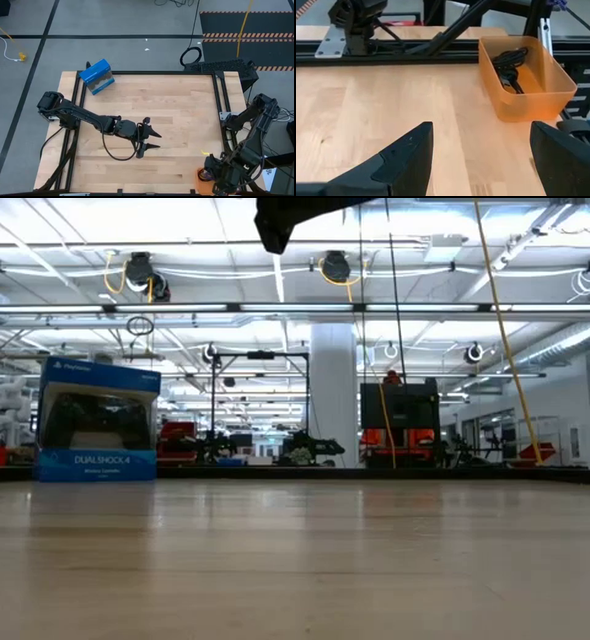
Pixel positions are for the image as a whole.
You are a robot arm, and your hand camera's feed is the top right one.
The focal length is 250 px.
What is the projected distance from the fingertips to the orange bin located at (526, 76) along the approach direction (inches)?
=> It's 15.5 in.
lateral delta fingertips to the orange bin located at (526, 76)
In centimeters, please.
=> For the orange bin located at (526, 76): 13.0 cm right.
